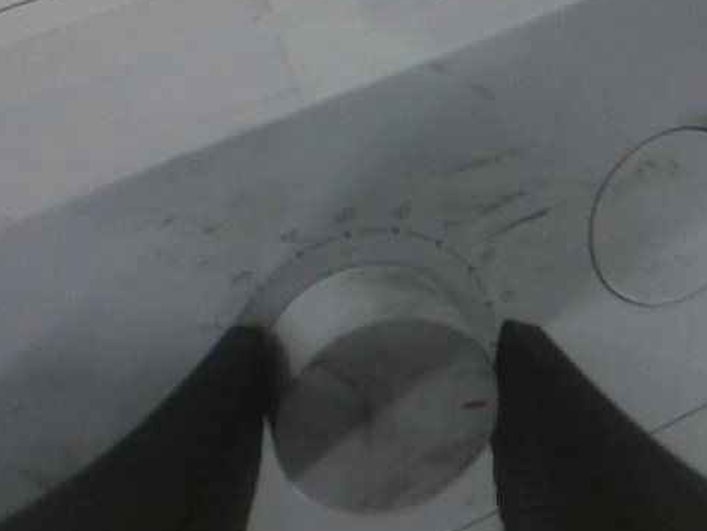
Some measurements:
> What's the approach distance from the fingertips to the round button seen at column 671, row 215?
2.7 centimeters more.
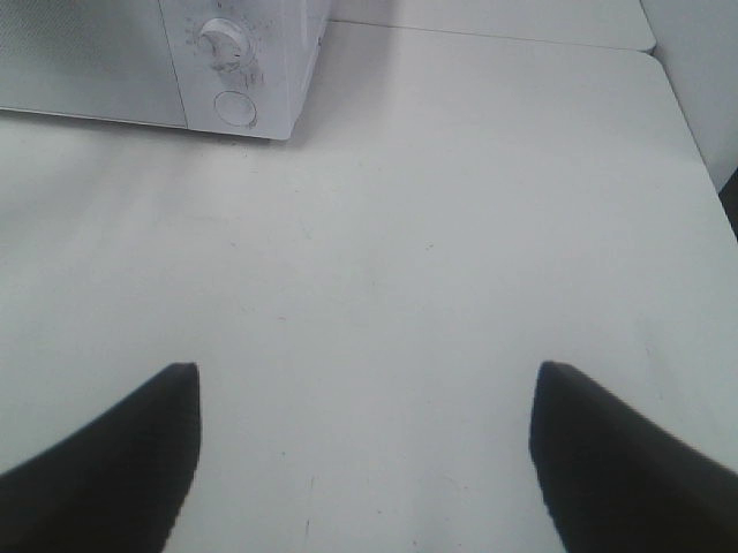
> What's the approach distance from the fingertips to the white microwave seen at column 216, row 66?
36.9 centimeters more.
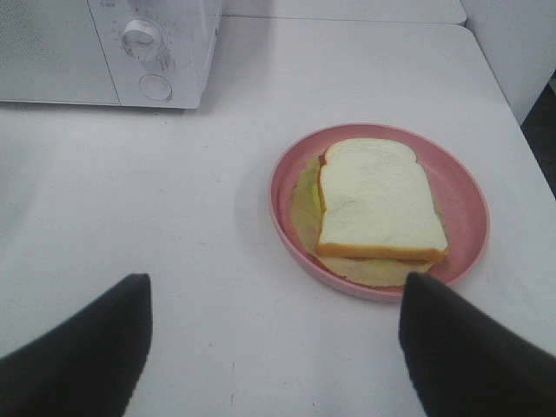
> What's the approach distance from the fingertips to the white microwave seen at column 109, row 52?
38.6 centimeters more.
